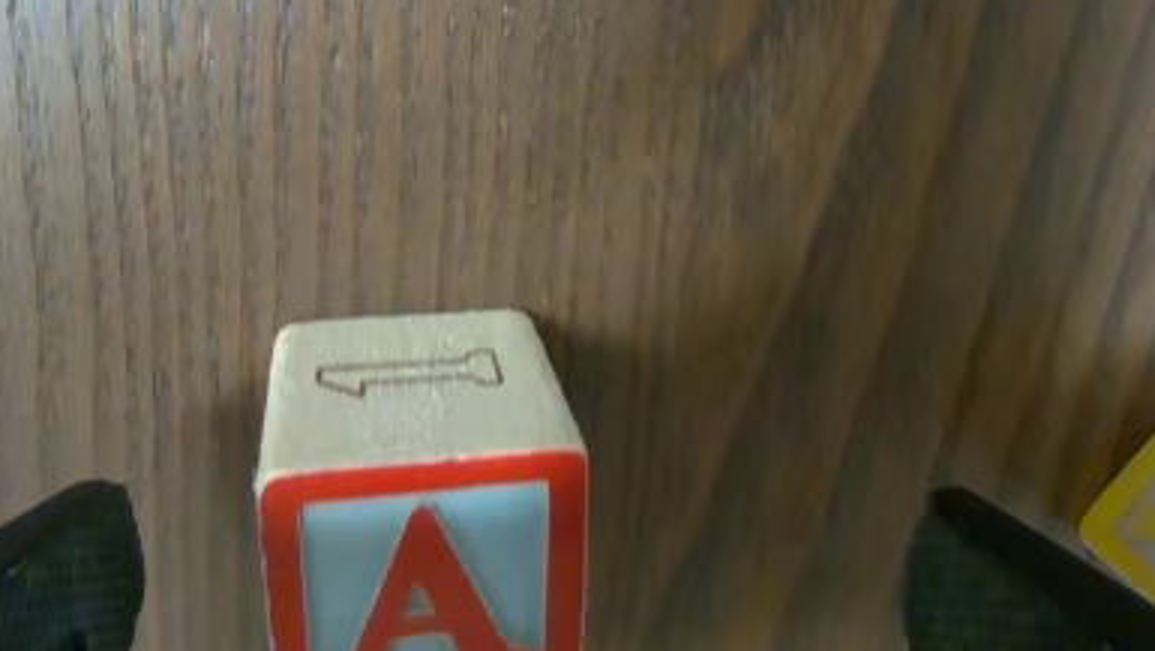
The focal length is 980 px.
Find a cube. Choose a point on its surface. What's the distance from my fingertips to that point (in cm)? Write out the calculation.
Where the fingertips would meet: at (505, 538), depth ≈ 9.5 cm
Cube: at (424, 451), depth ≈ 8.8 cm
Ahead = object depth - fingertip depth = 8.8 - 9.5 = -0.7 cm
Right of the fingertips ≈ -0.7 cm
Down from the fingertips ≈ -1.0 cm
Total distance = sqrt(ahead^2 + right^2 + down^2) = sqrt((-0.7)^2 + (-0.7)^2 + (-1.0)^2) = 1.4 cm
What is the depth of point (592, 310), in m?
0.12
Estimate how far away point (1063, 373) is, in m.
0.13
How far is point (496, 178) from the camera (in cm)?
11.1
